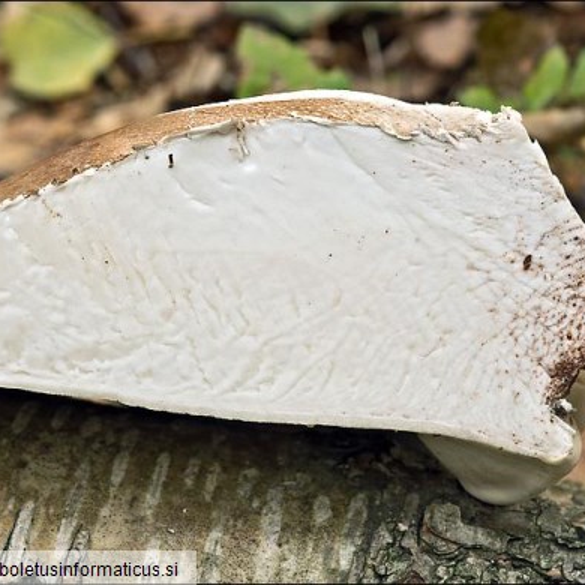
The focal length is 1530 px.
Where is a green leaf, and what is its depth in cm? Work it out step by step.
Pixel: (279, 65)
Edges: (234, 50), (348, 87)
Size in the image = sqrt((348 - 234)^2 + (87 - 50)^2) = 120 px
Physical size: about 2.6 cm
Depth = focal length * physical size / size in the image = 1530 * 2.6 / 120 = 33.1 cm
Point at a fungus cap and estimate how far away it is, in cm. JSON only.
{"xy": [275, 278], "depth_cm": 19.8}
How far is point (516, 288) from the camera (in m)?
0.202
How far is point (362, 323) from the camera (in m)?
0.200
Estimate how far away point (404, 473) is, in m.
0.223
